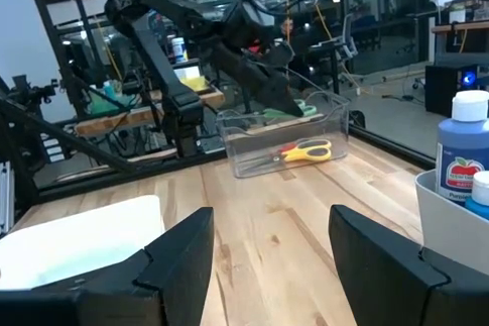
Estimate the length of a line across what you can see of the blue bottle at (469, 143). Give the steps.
Actual size ≈ 9.9 cm
Edges: (466, 198), (472, 90)
Size in pixels = √((472 − 466)² + (198 − 90)²) = 108 px
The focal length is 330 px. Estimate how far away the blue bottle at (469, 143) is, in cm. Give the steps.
Distance from the camera = focal length × actual size ÷ size in pixels = 330 × 9.9 ÷ 108 = 30.2 cm
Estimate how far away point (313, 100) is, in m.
0.690
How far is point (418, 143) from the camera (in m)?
2.730
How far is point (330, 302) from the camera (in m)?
0.336
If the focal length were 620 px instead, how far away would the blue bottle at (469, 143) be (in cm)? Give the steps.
Distance from the camera = focal length × actual size ÷ size in pixels = 620 × 9.9 ÷ 108 = 56.8 cm
